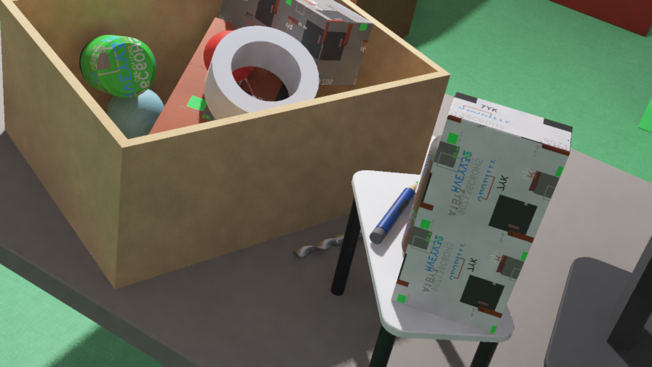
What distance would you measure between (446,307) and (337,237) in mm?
289

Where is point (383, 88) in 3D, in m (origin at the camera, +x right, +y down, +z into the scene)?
(0.062, -0.101, 0.923)

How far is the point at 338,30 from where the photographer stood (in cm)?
94.2

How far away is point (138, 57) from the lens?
940mm

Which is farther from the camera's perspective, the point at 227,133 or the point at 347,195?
the point at 347,195

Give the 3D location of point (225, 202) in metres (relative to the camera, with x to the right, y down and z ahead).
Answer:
(-0.102, 0.019, 0.874)

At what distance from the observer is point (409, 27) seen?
2.91 meters

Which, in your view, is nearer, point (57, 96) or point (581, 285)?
point (57, 96)

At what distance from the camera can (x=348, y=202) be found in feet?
3.29

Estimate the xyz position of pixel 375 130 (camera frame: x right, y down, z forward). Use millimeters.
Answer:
(55, -58, 954)

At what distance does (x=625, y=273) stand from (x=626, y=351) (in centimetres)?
13.2

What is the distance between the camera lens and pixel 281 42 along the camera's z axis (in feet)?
3.06

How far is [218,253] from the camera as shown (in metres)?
0.91

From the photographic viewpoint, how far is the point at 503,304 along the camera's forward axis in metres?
0.67

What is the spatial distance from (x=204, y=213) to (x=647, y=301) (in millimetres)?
451

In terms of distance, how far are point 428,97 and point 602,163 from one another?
370 millimetres

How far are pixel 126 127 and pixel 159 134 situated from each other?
233mm

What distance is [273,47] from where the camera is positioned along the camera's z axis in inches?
36.80

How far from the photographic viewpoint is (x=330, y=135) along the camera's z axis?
0.91 m

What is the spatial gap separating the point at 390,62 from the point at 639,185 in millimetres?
410
